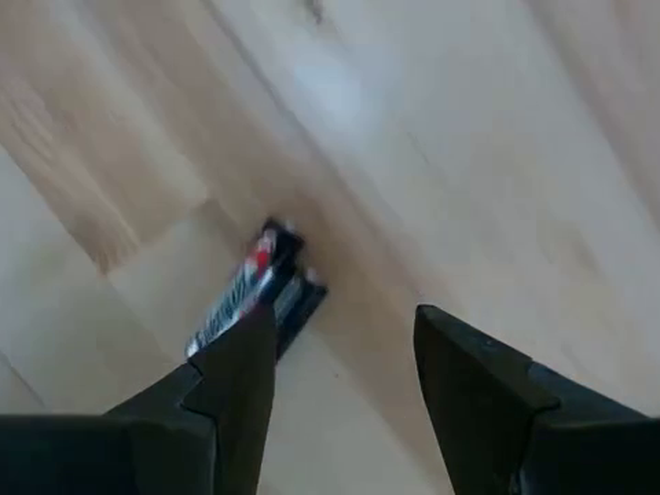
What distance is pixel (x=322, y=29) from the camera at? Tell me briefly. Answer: It's about 0.134 m away.
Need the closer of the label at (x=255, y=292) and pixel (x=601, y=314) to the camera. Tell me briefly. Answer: It's the label at (x=255, y=292).
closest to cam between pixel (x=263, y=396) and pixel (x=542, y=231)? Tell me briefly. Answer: Closer: pixel (x=263, y=396)
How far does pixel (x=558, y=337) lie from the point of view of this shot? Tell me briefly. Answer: 0.153 m, roughly.
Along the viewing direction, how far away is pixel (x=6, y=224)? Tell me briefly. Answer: Roughly 0.132 m from the viewpoint.
